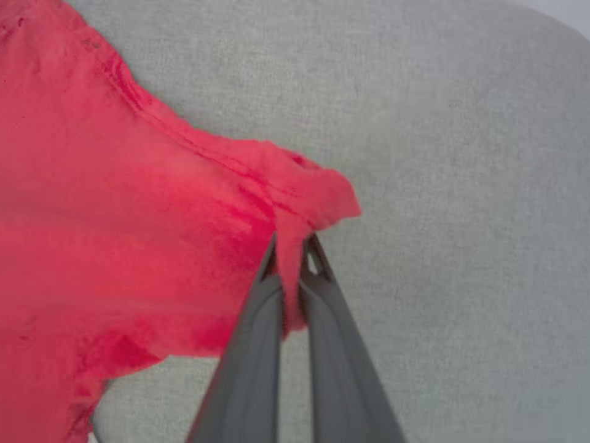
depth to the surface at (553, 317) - 9.1 inches
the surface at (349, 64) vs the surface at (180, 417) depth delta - 1.2 inches
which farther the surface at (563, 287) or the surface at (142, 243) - The surface at (563, 287)
